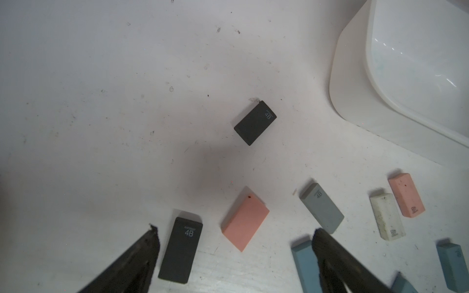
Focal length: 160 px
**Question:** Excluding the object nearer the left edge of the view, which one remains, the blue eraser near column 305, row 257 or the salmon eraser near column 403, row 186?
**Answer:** The salmon eraser

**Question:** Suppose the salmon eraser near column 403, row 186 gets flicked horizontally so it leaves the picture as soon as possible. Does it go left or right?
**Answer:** Right

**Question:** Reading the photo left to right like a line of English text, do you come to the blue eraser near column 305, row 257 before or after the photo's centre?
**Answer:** After

